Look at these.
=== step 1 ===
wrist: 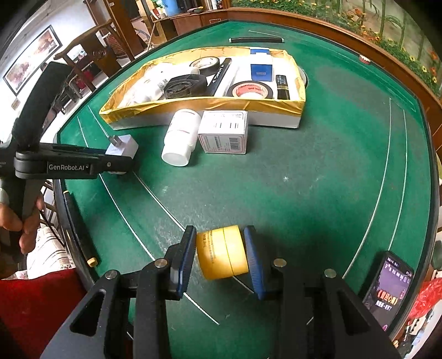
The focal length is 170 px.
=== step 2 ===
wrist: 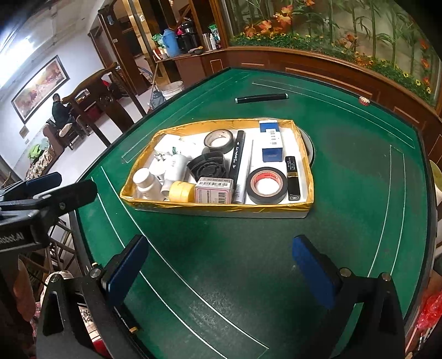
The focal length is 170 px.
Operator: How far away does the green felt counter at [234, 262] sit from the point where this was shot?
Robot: ~200 mm.
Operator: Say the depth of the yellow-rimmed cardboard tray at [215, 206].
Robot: ~204 mm.
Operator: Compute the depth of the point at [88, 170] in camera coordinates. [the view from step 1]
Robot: ~111 mm.
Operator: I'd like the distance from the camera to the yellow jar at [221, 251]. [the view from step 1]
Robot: ~104 mm.
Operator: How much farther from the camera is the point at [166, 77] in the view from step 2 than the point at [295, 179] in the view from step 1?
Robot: 1706 mm.
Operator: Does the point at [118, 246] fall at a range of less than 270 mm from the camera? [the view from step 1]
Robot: Yes.
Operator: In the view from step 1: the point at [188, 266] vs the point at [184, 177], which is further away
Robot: The point at [184, 177].
